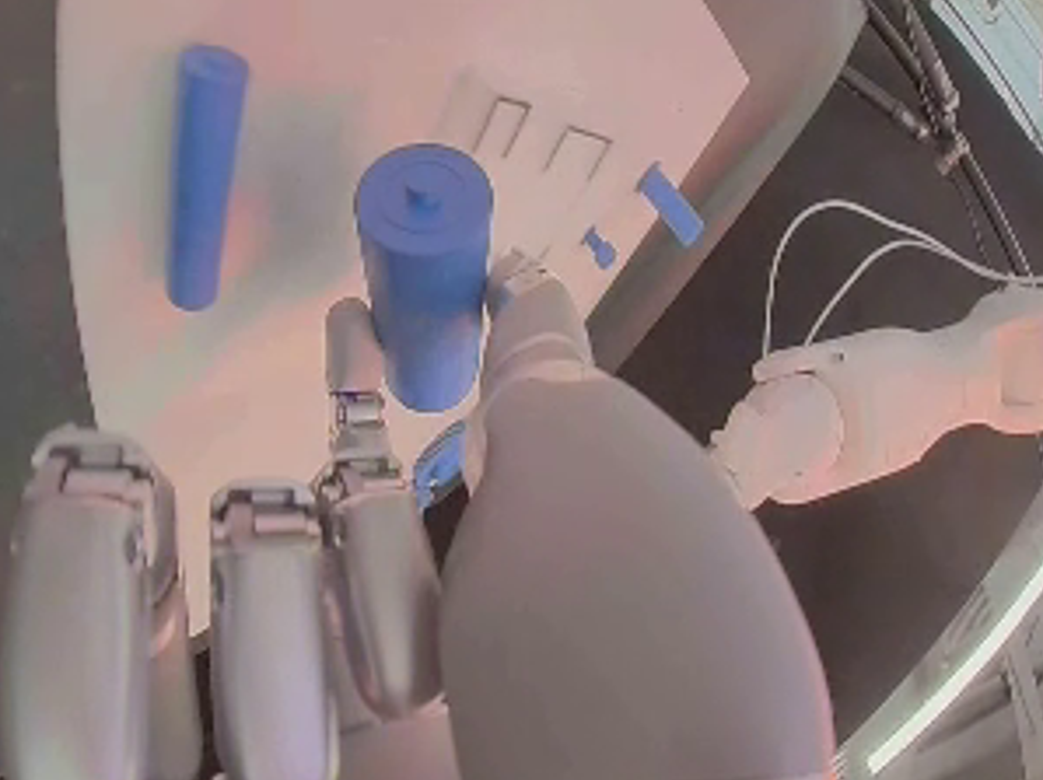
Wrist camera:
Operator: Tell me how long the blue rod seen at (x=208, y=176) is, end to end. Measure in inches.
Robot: 2.0
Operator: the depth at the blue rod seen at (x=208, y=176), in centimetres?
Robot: 8.4
